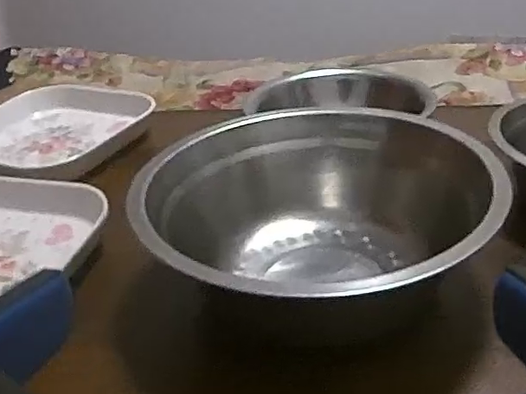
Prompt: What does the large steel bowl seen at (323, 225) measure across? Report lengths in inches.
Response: 5.8

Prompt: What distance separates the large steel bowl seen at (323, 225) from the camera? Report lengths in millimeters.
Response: 346

